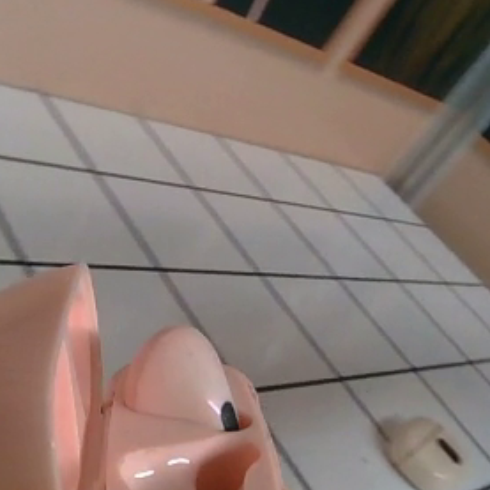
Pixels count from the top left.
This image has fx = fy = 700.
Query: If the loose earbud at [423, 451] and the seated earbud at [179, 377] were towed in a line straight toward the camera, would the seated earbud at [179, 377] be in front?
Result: yes
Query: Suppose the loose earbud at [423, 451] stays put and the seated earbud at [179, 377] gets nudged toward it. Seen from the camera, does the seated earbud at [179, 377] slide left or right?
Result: right
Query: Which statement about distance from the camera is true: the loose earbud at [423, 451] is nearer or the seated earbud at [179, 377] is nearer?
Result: the seated earbud is nearer
